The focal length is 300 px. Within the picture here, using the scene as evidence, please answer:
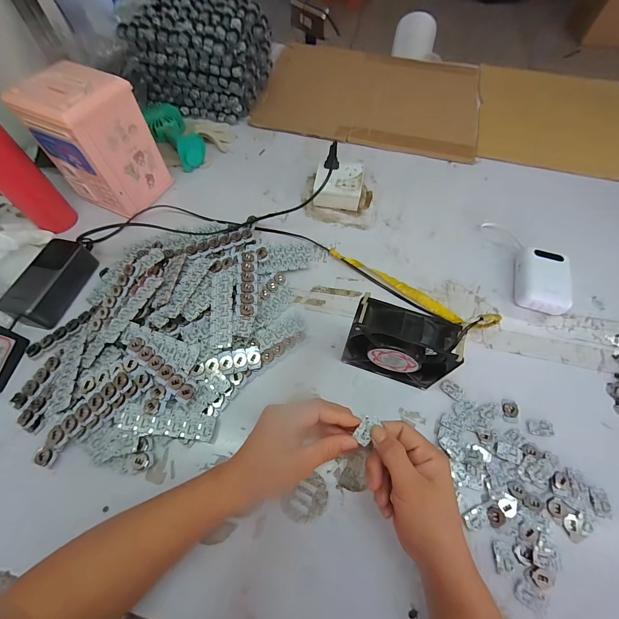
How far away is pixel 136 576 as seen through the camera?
10.34 inches

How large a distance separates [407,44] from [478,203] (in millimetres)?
1579

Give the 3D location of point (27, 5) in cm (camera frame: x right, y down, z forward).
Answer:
(-53.9, -58.0, 57.3)

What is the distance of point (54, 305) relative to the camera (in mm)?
442

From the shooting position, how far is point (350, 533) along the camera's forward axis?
0.34 meters

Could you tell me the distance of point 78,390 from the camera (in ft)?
1.23

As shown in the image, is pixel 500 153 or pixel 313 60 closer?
pixel 313 60

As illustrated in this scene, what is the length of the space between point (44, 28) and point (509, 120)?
125.3 cm

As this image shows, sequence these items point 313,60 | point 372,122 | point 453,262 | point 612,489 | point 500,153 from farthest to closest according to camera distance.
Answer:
point 500,153, point 313,60, point 372,122, point 453,262, point 612,489

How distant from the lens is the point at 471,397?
0.40m

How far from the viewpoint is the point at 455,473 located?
35.2cm

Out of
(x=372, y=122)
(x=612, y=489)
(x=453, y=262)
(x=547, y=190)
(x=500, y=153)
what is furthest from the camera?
(x=500, y=153)

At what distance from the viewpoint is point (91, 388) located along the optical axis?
37.5 cm

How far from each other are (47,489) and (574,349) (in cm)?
73.9

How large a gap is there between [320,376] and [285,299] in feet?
0.43

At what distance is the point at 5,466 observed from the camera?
350mm

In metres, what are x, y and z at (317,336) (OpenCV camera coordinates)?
(0.012, 0.039, 0.436)

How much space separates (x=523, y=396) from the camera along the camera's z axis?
40.0 cm

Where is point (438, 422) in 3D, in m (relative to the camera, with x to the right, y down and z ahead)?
(0.164, 0.144, 0.382)

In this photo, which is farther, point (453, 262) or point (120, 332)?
point (453, 262)

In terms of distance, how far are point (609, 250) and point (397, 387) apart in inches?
17.57

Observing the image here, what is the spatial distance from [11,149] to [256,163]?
0.39 metres

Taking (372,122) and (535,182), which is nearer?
(535,182)
